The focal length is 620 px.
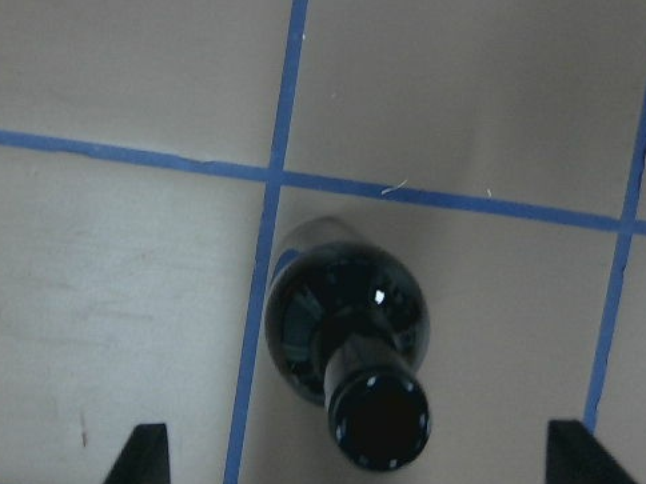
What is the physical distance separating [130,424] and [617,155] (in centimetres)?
37.8

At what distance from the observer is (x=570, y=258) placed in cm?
42.6

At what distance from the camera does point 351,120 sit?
406 mm

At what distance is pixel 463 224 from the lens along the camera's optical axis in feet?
1.38

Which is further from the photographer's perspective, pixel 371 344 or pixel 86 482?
pixel 86 482

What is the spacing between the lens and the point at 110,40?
0.39 m

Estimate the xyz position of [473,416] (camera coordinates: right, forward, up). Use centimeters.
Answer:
(10.4, 43.8, -12.1)

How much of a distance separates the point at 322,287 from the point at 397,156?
17.7 cm

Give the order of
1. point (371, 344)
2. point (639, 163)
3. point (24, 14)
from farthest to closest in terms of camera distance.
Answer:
point (639, 163) → point (24, 14) → point (371, 344)

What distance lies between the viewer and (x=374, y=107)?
0.41 m

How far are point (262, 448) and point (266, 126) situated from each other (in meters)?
0.22

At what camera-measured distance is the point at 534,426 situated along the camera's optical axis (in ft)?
1.45

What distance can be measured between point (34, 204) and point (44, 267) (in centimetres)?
4.2

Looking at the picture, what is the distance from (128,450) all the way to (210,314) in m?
0.29

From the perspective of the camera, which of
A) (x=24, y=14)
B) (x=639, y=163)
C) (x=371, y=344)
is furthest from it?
(x=639, y=163)

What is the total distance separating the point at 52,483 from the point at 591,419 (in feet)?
1.24

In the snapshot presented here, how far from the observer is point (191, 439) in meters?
0.43

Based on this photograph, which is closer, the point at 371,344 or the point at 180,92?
the point at 371,344

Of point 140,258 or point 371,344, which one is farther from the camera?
point 140,258

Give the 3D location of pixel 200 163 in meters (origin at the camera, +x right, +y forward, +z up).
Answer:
(-0.081, 0.405, 0.052)

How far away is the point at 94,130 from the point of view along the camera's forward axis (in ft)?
1.31

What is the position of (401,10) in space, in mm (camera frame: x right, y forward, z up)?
(51, 398, 152)

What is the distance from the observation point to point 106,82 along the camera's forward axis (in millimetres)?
395
